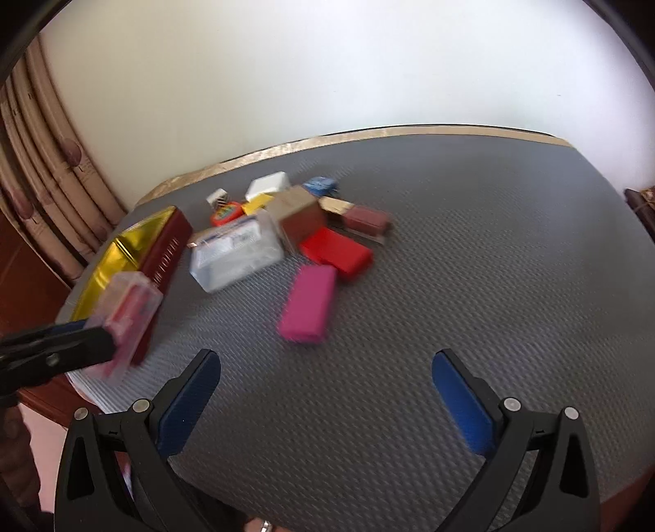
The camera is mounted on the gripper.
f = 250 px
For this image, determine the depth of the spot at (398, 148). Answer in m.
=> About 0.349 metres.
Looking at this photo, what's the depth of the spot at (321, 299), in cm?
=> About 19.0 centimetres.
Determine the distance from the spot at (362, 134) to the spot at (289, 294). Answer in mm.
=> About 378 millimetres.
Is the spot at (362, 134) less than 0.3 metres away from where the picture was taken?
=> No.
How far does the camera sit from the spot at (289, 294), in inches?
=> About 8.3 inches.
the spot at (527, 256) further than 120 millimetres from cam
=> Yes.
